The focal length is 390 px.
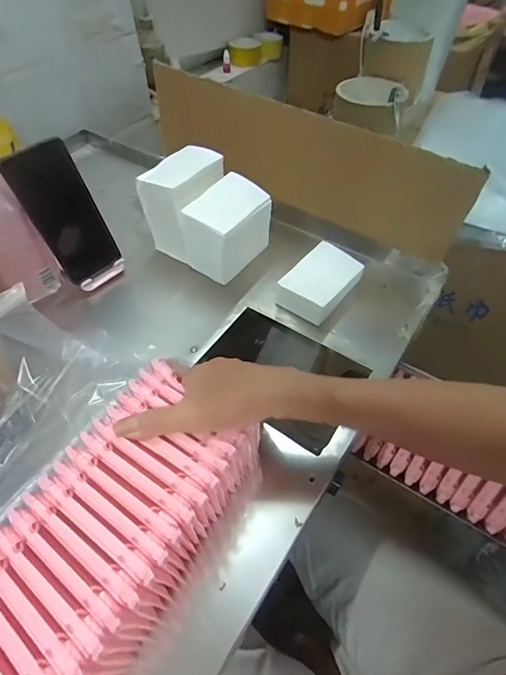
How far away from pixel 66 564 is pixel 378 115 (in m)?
0.596

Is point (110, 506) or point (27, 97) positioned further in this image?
point (27, 97)

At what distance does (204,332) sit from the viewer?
491 millimetres

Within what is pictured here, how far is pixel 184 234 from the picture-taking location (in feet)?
1.683

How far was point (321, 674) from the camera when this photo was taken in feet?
1.567

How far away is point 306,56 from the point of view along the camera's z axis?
112.2cm

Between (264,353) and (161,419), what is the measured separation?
0.324 metres

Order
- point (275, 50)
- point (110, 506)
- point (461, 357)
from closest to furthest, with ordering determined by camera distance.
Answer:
point (110, 506) < point (461, 357) < point (275, 50)

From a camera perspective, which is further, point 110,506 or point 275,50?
point 275,50

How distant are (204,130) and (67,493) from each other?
0.526 metres

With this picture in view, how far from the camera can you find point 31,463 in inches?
15.50

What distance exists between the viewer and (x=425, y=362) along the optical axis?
2.541 ft

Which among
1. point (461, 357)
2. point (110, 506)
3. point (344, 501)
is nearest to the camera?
point (110, 506)

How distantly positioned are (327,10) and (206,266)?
900 millimetres

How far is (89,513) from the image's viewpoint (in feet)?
0.934

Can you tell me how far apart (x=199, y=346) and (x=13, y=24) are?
1.888ft

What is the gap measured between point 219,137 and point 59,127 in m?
0.331

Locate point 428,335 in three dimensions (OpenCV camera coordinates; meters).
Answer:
(0.328, -0.003, 0.736)

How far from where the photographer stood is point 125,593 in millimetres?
252

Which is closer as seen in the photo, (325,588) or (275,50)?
(325,588)

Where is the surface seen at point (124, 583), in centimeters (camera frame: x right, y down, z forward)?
(-8.3, 16.0, 25.6)

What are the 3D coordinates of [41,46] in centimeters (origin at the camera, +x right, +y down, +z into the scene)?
(-34.3, -47.3, 63.8)

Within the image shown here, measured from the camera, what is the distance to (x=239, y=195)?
49.8 centimetres
